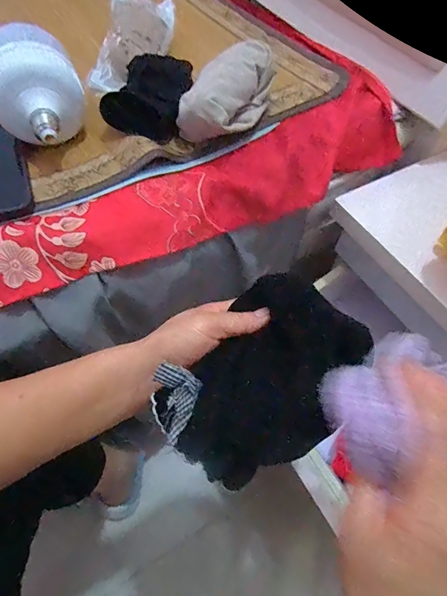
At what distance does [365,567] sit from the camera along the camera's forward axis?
184 millimetres

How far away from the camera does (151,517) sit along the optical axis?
25.78 inches

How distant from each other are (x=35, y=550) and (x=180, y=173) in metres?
0.620

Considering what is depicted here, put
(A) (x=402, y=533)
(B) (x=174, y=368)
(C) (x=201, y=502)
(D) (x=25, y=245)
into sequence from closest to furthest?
(A) (x=402, y=533)
(B) (x=174, y=368)
(D) (x=25, y=245)
(C) (x=201, y=502)

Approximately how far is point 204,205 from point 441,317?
28.2 cm

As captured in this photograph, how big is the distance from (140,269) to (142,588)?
0.565 meters

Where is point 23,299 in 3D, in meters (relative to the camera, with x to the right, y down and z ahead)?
(-0.185, 0.001, 0.345)

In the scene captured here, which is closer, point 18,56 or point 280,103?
point 18,56

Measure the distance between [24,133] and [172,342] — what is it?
0.948 feet

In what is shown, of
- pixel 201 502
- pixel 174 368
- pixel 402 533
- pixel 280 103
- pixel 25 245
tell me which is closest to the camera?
pixel 402 533

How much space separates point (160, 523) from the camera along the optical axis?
0.655 metres

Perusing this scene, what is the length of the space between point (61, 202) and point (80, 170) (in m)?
0.056

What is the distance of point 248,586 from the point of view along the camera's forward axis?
24.35 inches

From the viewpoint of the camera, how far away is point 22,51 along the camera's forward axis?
35.9cm

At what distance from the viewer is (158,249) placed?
38.1cm

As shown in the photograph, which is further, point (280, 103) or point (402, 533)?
point (280, 103)

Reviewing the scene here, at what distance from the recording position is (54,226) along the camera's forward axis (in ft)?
1.181

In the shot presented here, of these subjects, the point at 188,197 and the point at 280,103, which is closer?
the point at 188,197

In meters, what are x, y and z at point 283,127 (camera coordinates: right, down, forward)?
(0.072, -0.204, 0.446)

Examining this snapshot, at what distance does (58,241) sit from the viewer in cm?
34.9

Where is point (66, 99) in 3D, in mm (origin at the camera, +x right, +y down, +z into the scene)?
(-167, -212, 396)

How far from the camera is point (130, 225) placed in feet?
1.239

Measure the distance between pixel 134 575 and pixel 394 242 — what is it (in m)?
0.660
